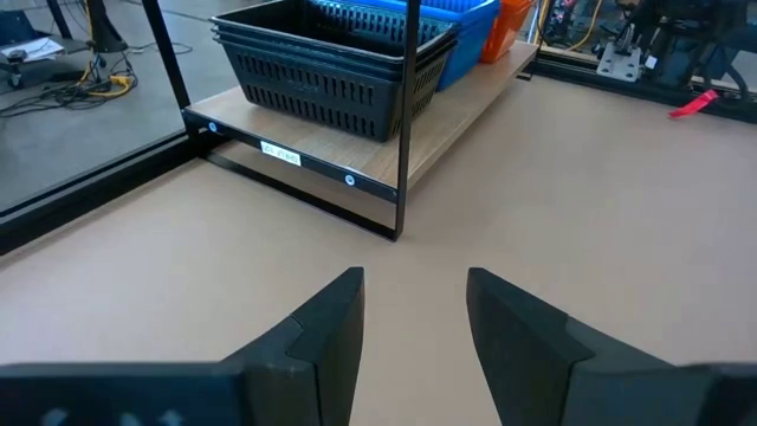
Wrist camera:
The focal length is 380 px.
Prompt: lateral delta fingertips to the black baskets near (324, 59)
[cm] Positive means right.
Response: -5.0

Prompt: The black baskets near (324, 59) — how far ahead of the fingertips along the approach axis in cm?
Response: 18.4

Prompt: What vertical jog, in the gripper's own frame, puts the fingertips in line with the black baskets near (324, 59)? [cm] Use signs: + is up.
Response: 6.7

